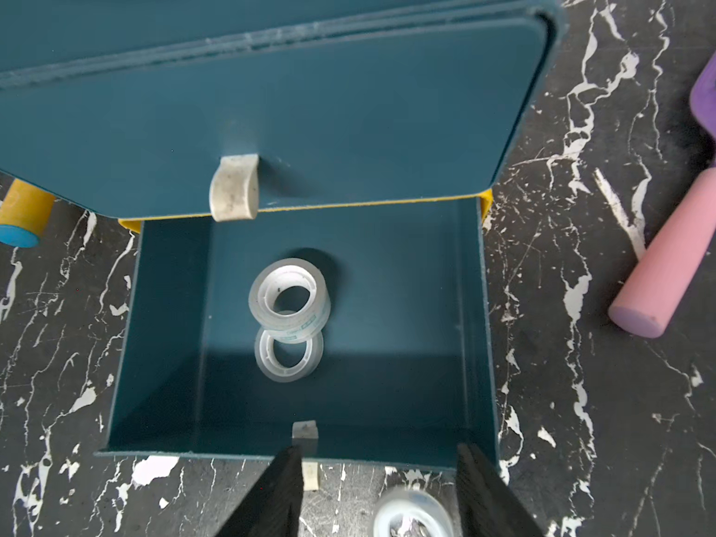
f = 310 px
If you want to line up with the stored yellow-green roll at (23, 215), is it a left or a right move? left
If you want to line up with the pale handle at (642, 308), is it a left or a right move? right
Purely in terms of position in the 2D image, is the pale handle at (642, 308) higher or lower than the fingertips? higher
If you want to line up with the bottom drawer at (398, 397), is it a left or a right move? right
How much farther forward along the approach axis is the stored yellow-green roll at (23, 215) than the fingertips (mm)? 162 millimeters
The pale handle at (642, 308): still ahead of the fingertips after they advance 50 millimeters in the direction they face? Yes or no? yes
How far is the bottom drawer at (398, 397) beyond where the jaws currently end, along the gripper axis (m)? 0.081 meters
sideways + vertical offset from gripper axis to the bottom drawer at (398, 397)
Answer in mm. right by 10 millimeters and down by 58 millimeters
